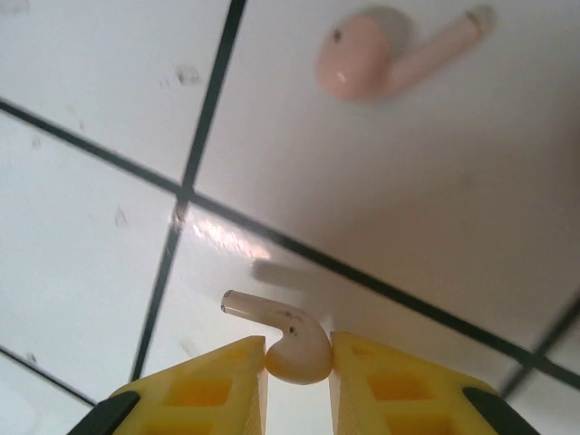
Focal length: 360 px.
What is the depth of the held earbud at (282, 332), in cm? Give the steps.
True size ≈ 2.8 cm
Edge pixels: (254, 295), (320, 381)
Apparent size = √((320 − 254)² + (381 − 295)²) = 108 px
Depth = focal length × true size / apparent size = 360 × 2.8 / 108 = 9.3 cm
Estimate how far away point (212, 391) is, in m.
0.072
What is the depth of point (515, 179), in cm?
7.7
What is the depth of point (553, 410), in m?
0.090
